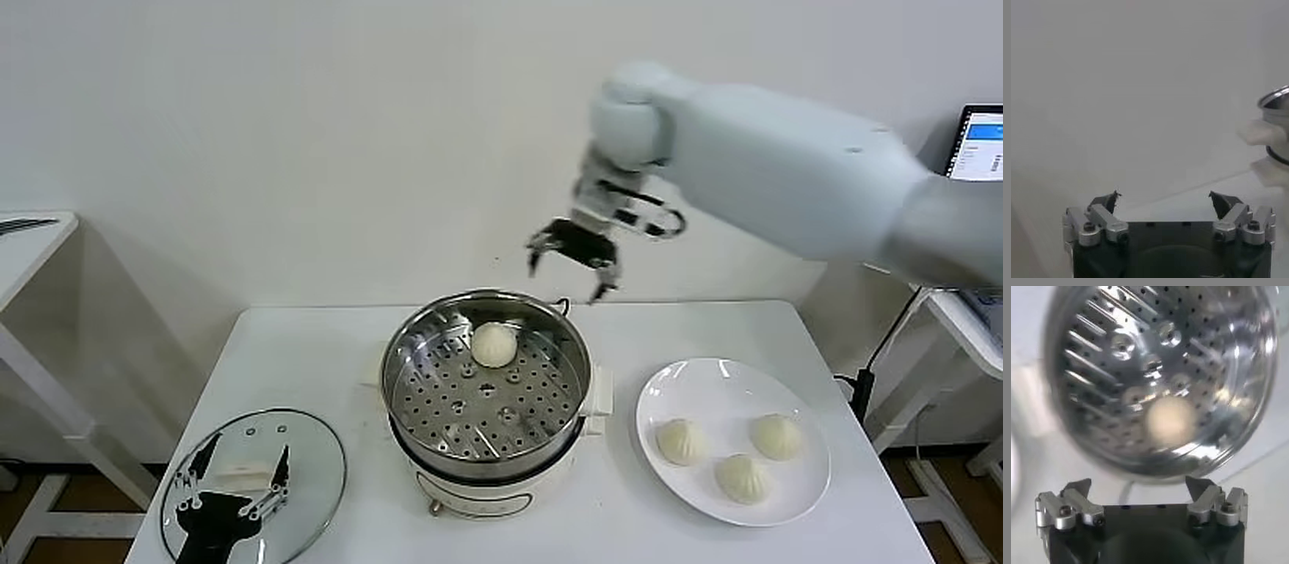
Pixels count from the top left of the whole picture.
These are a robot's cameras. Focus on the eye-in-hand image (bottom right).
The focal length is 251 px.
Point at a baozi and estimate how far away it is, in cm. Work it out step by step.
Location: (1170, 417)
Edge pixels: (1160, 398), (1183, 444)
Size in the image = √((1183 - 1160)² + (444 - 398)²) = 51 px
Actual size ≈ 7.3 cm
Depth = focal length × actual size / size in the image = 251 × 7.3 / 51 = 35.9 cm
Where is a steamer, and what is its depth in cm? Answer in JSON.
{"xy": [1117, 407], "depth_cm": 35.8}
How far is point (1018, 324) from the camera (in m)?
0.448
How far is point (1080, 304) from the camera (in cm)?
32.0
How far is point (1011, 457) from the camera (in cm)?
46.1
